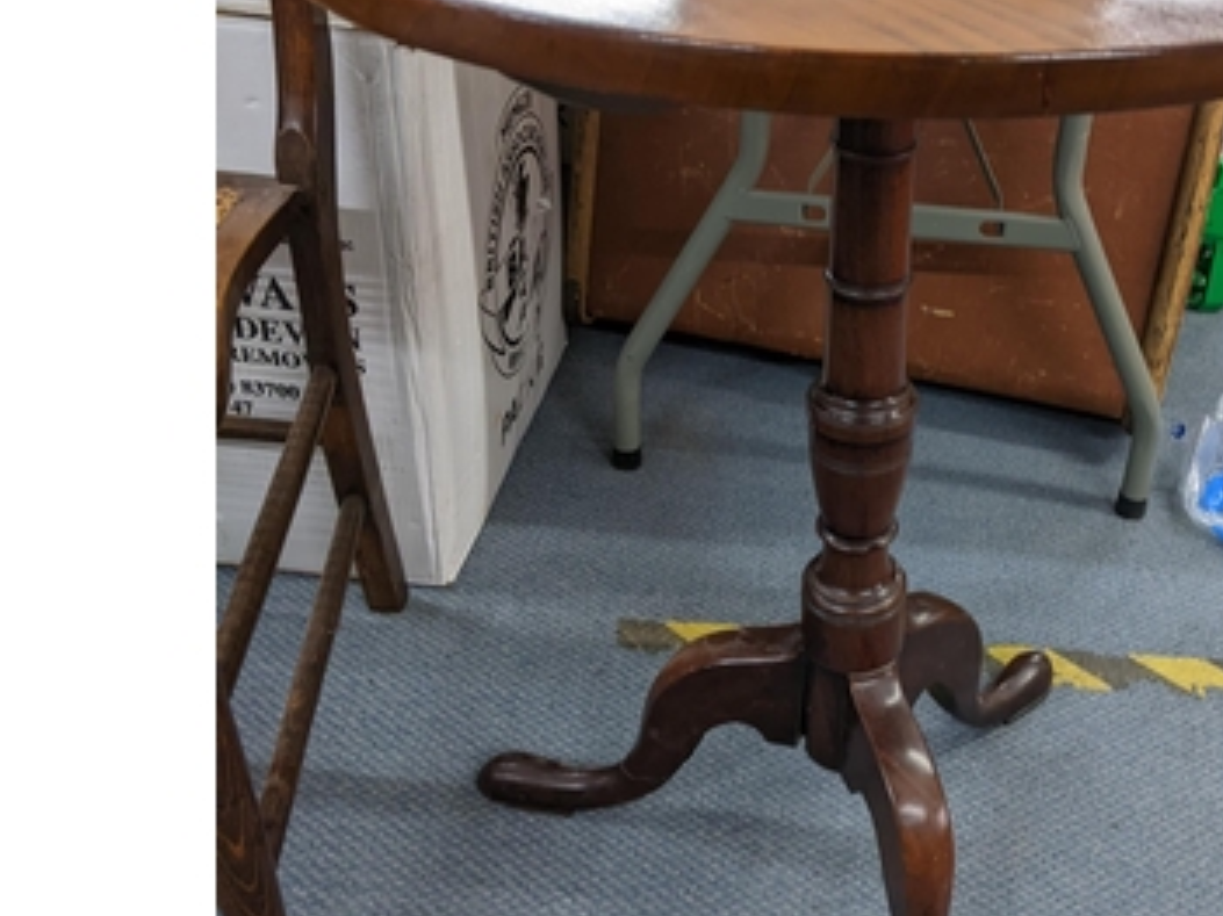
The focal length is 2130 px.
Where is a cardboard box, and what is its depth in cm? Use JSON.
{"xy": [405, 283], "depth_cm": 171.6}
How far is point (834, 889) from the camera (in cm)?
163.2
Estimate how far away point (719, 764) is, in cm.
173.2
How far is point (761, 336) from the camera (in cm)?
222.3
